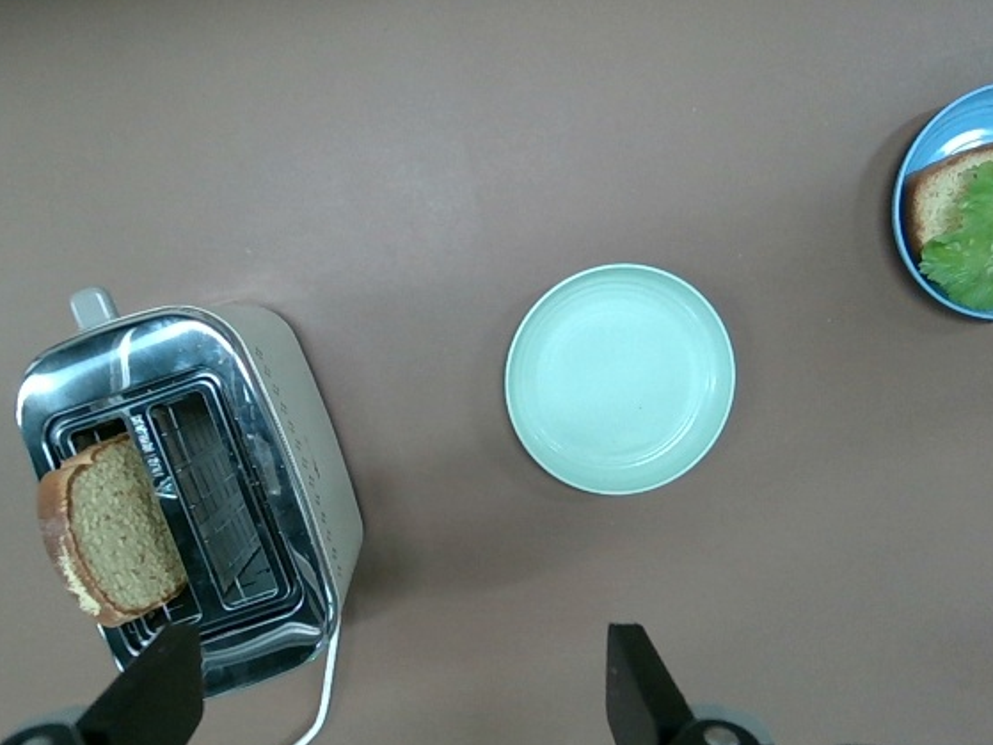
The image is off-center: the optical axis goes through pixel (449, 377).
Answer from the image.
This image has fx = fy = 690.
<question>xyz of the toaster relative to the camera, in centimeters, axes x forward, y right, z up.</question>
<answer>(42.1, -14.7, -0.7)</answer>
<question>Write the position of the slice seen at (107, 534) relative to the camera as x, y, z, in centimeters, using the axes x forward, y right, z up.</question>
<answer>(40.3, -20.2, -9.2)</answer>
